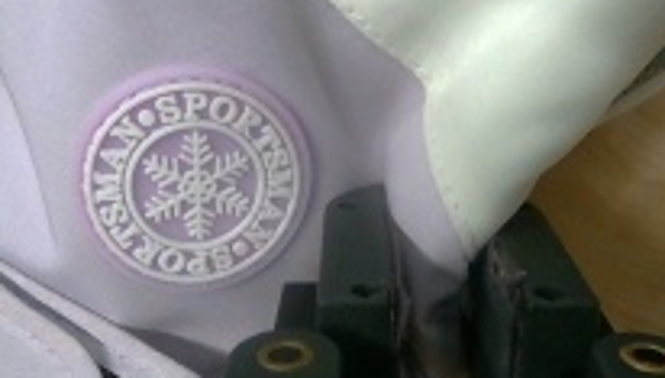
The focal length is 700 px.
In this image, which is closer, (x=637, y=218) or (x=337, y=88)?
(x=337, y=88)

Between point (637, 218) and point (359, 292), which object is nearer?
point (359, 292)

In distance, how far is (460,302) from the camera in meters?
0.09

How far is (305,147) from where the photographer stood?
3.58 inches

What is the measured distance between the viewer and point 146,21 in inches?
3.28

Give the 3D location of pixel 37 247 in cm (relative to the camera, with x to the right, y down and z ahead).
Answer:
(-4.1, 0.8, 9.8)

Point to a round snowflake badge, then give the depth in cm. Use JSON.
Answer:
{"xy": [195, 182], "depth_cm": 9.1}

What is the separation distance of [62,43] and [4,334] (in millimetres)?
40

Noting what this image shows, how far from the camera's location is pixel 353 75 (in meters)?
0.09

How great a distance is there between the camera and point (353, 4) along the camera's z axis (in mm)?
87

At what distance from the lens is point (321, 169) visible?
0.09m

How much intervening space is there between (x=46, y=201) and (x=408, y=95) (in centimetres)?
4.9

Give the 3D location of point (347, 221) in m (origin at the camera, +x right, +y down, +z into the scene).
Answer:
(0.002, 0.004, 0.089)

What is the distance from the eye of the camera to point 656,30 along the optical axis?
0.08 m

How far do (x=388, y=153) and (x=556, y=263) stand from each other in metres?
0.03

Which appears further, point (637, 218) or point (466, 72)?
point (637, 218)

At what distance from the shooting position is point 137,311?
0.310 feet

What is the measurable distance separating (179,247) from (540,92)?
0.05m
